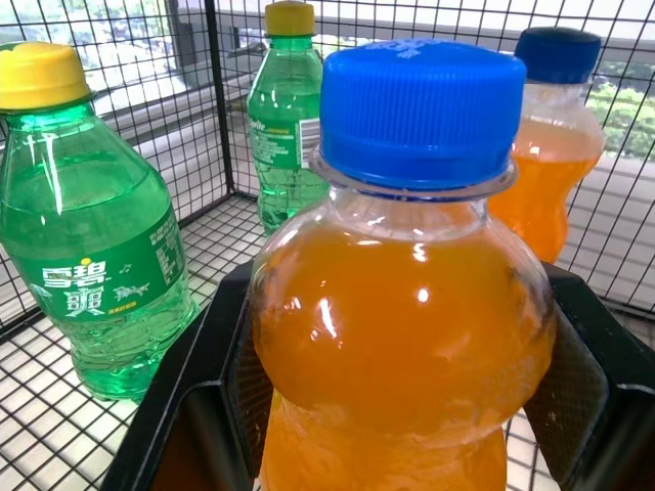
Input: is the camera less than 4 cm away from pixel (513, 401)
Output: no
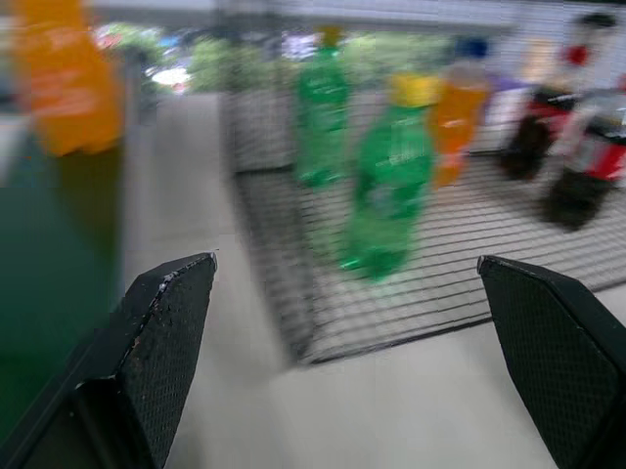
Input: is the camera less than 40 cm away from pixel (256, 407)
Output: yes
